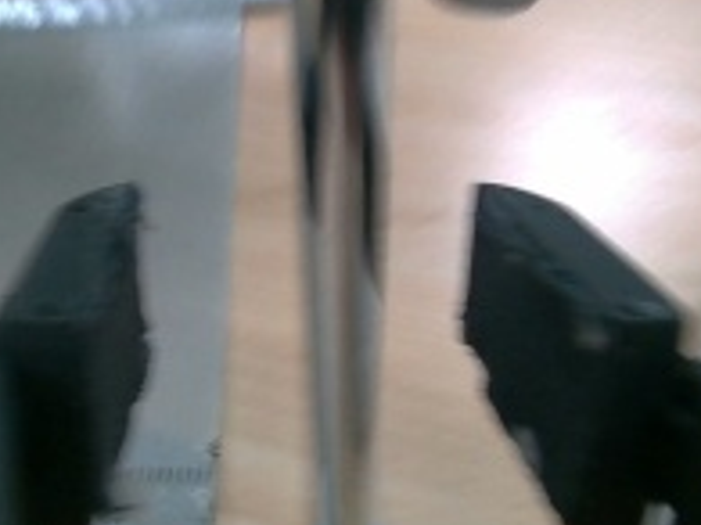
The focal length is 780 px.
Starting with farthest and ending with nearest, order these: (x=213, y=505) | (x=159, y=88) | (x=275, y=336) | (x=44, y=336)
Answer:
1. (x=159, y=88)
2. (x=275, y=336)
3. (x=213, y=505)
4. (x=44, y=336)

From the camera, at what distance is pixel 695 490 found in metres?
0.073

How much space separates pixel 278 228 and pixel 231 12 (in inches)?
5.72

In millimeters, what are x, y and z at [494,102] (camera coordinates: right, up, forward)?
(52, 60, 297)

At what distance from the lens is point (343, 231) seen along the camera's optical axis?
0.088 meters

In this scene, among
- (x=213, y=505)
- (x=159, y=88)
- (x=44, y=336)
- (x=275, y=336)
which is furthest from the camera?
(x=159, y=88)

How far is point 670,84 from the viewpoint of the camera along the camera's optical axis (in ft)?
1.008

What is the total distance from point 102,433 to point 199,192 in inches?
7.41

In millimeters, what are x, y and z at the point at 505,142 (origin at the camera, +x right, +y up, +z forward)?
(53, 42, 279)

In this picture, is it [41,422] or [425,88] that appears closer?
[41,422]

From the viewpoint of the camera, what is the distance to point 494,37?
330mm

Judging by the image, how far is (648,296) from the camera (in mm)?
76

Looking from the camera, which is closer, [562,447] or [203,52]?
[562,447]

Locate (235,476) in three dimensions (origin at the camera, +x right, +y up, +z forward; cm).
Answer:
(-2.7, -4.9, 18.3)

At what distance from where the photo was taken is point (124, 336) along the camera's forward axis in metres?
0.078

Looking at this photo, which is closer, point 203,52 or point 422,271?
point 422,271

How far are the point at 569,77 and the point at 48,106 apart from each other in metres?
0.201

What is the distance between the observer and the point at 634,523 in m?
0.081

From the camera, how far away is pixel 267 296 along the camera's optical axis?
8.80 inches

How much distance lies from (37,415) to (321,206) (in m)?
0.037

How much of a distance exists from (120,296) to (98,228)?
0.45 inches

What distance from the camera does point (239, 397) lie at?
0.652ft
